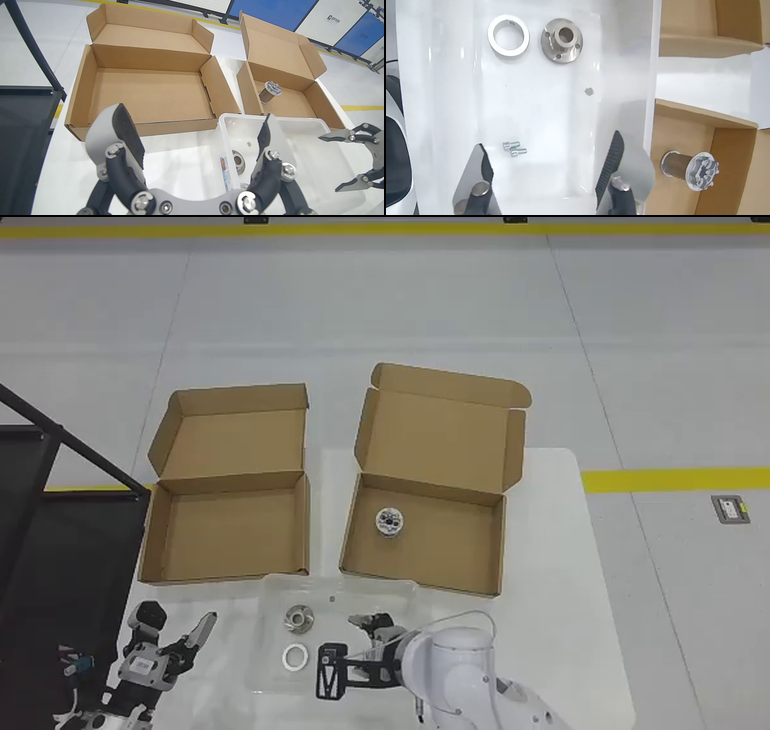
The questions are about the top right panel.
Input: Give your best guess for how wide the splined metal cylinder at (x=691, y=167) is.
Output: Best guess: 45 mm.
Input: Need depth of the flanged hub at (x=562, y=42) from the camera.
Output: It's 218 mm away.
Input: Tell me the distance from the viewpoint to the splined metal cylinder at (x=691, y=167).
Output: The depth is 247 mm.
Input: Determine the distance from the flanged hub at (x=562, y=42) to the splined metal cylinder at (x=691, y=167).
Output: It's about 247 mm.
